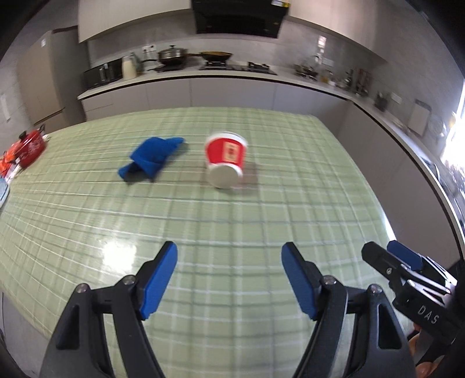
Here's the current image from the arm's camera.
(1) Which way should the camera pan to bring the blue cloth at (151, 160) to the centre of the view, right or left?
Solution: left
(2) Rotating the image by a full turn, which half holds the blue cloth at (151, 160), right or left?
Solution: left
